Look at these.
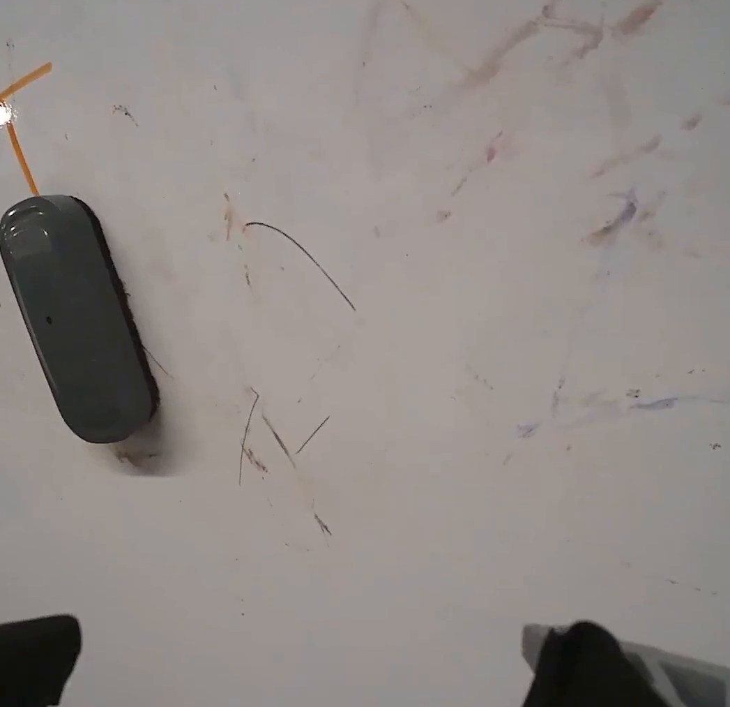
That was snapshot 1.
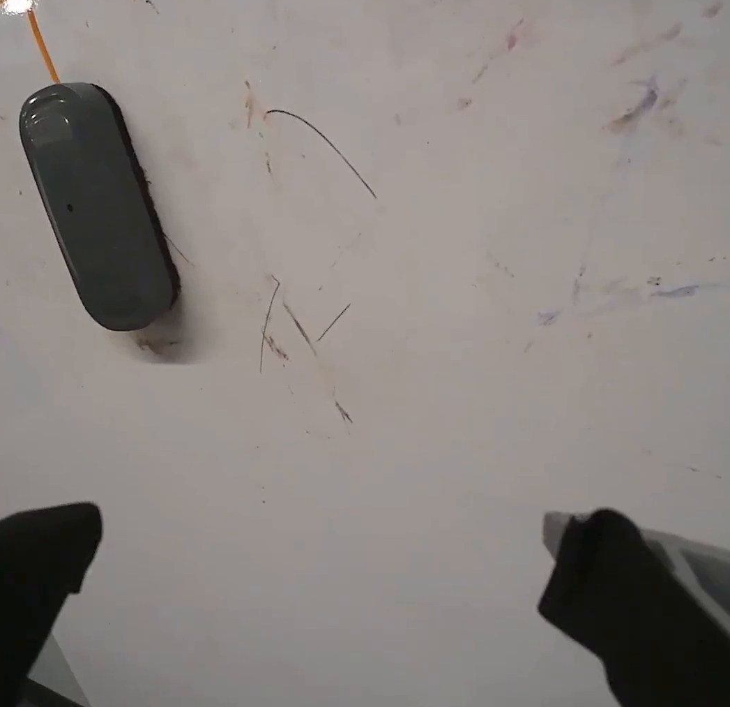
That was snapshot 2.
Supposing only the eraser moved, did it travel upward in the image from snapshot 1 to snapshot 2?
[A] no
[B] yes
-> B
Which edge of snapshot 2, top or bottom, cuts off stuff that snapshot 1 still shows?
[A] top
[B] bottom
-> A
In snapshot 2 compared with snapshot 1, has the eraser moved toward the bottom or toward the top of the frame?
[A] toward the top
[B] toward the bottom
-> A
